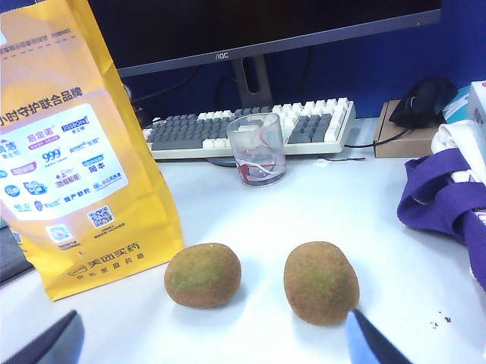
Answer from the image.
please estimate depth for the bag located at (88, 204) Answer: About 32.7 cm.
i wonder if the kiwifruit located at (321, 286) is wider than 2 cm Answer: Yes
